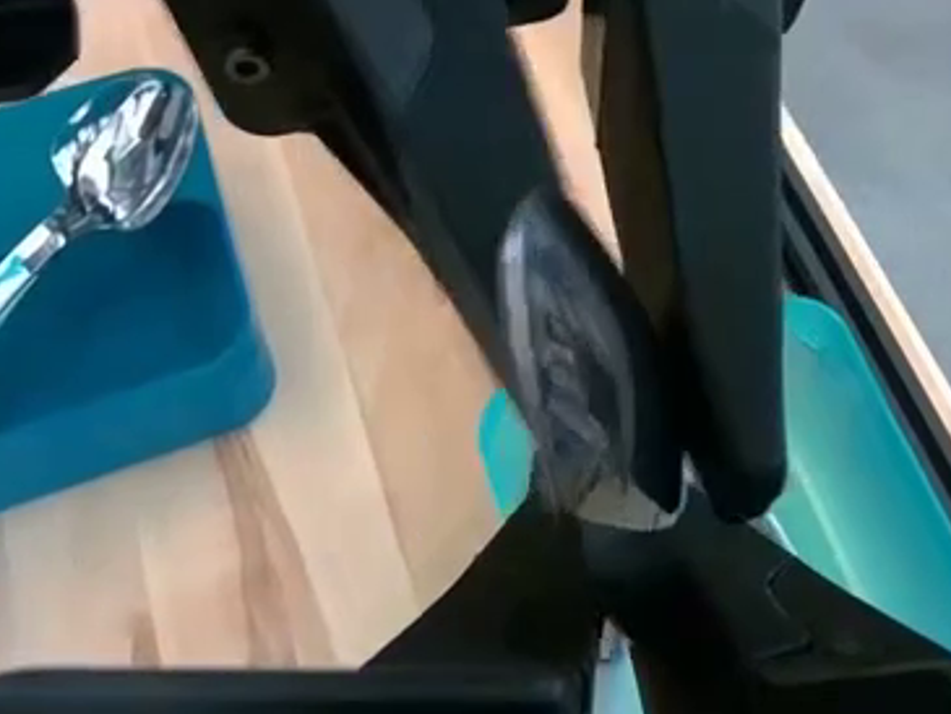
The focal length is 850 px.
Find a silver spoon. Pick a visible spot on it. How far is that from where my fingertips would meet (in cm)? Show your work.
Where the fingertips would meet: at (624, 498), depth ≈ 10.9 cm
Silver spoon: at (574, 371), depth ≈ 6.5 cm
Forward = object depth − fingertip depth = 6.5 − 10.9 = -4.4 cm
Right of the fingertips ≈ -0.8 cm
Down from the fingertips ≈ -1.7 cm
Straight-line distance = √(forward² + right² + down²) = √((-4.4)² + (-0.8)² + (-1.7)²) = 4.8 cm
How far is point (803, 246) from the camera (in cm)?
34.8
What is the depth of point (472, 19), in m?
0.068
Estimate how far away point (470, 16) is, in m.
0.068
